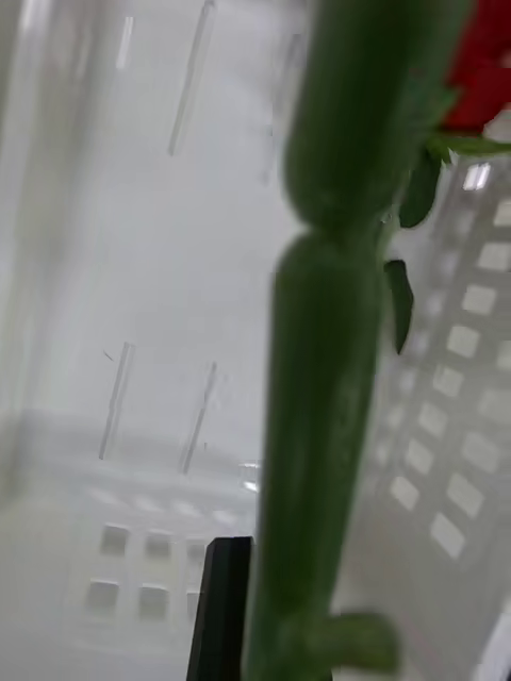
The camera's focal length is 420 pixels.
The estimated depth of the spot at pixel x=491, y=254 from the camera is 23.4 cm.
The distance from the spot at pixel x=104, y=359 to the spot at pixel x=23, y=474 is 8.5 cm.
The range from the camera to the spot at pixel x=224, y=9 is 20.3 cm.
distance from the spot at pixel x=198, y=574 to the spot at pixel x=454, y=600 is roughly 13.5 cm
